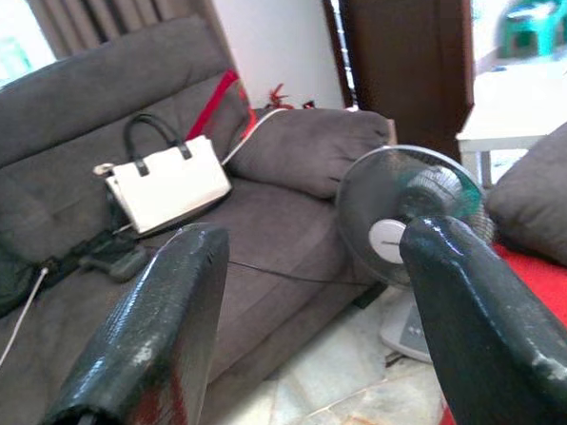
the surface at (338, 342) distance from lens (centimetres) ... 112.7
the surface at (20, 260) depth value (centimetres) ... 102.0
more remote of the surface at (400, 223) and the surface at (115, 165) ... surface at (115, 165)
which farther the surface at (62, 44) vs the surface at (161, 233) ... surface at (62, 44)
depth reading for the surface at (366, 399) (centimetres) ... 95.3
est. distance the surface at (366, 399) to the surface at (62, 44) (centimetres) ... 148.8
